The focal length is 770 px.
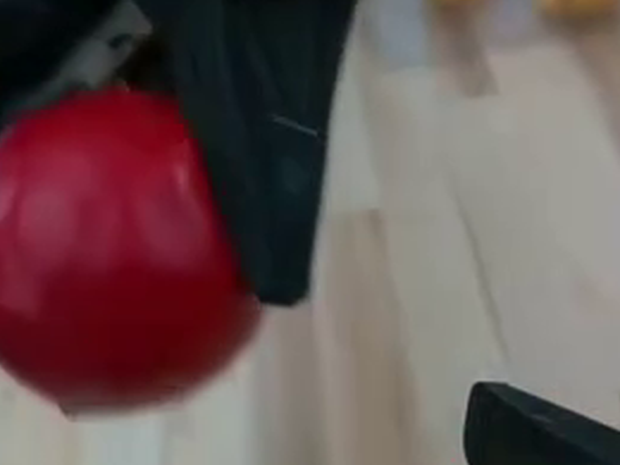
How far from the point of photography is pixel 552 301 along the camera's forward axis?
16.80 inches

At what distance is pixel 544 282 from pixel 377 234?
94 millimetres

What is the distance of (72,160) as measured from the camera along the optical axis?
0.138 m

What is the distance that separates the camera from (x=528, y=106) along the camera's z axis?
1.741ft

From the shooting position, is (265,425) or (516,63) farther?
(516,63)

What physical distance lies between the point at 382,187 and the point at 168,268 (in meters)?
0.372

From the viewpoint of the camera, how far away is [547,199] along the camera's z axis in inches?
18.76

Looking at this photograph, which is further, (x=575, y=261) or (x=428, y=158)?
(x=428, y=158)

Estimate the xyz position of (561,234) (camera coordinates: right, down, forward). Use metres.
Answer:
(0.133, 0.002, 0.457)

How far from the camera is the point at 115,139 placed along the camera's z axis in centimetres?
14.2

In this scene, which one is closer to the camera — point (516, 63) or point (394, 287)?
point (394, 287)

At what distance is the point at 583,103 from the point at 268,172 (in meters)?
0.421

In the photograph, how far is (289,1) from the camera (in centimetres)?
16.5

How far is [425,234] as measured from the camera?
0.469 meters

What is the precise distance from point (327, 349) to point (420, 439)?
7.1 cm

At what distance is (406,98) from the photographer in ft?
1.824

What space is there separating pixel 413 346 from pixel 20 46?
0.926ft

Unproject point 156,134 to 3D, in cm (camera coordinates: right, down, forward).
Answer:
(-2.9, -1.8, 14.4)

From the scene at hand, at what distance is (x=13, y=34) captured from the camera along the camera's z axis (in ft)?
0.613

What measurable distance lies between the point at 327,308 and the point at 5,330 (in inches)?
12.39

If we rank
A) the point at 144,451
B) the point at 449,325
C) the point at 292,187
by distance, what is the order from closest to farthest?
the point at 292,187
the point at 144,451
the point at 449,325

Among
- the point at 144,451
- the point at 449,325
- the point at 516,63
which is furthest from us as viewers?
the point at 516,63

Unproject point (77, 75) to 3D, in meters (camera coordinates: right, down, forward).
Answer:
(-0.059, -0.040, 0.193)
